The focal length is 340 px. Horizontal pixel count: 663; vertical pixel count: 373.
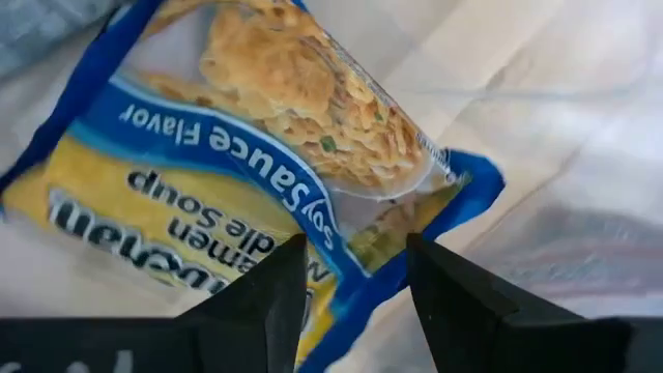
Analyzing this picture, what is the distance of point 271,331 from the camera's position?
64 mm

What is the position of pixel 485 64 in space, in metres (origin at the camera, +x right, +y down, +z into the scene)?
(0.079, -0.062, 0.169)

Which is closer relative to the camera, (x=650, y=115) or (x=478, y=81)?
(x=478, y=81)

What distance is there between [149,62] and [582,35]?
0.706ft

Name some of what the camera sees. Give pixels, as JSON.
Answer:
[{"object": "blue-and-yellow packet", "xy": [249, 155]}]

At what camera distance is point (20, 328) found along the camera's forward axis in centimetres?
3.5

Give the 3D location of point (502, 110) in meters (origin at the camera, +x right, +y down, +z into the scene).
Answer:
(0.096, -0.043, 0.184)

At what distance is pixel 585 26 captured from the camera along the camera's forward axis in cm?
18.1

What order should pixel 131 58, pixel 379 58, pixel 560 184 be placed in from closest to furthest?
pixel 131 58 → pixel 379 58 → pixel 560 184

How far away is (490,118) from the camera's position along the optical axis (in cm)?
18.3

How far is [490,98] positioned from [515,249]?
0.116 meters

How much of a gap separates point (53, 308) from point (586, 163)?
12.21 inches

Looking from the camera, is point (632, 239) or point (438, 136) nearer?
point (438, 136)

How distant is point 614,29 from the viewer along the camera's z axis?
189 mm

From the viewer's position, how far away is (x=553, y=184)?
22.3 centimetres

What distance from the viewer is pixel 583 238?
0.845ft

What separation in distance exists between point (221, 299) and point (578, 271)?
297 mm

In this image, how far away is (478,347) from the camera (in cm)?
6.6
